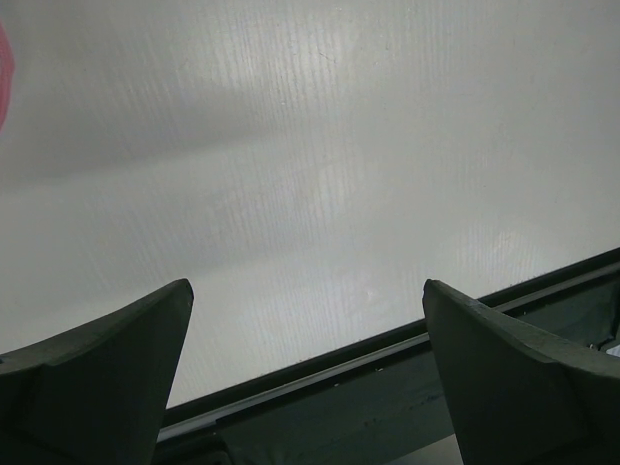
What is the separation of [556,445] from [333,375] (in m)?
0.269

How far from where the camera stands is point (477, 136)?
0.268 metres

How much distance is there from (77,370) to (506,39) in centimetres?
28.0

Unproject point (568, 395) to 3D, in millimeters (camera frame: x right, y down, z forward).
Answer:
(43, 27, 64)

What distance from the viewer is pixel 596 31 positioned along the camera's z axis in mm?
262

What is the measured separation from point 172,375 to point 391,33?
206 millimetres

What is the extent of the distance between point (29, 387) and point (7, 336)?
0.210 metres

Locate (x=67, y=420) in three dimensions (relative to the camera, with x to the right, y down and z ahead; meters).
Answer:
(-0.046, 0.036, 0.073)

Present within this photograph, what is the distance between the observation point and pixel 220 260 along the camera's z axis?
24.7cm

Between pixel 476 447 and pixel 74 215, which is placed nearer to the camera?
pixel 476 447

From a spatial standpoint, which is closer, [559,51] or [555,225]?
[559,51]

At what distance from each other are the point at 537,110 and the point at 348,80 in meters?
0.146

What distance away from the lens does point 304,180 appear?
0.242m

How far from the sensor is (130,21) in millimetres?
183

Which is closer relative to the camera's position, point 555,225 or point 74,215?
point 74,215

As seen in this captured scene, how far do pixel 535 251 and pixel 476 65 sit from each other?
0.175 m

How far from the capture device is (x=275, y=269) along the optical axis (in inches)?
10.33

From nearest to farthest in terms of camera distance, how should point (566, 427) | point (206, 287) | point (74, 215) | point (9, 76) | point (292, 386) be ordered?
point (566, 427), point (9, 76), point (74, 215), point (206, 287), point (292, 386)

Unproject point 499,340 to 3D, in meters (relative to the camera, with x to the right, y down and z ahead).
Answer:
(0.043, 0.025, 0.088)

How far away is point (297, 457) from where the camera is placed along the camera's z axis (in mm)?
343

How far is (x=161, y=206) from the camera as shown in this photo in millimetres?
222

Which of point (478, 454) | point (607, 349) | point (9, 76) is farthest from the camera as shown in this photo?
point (607, 349)

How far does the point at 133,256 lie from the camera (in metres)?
0.229
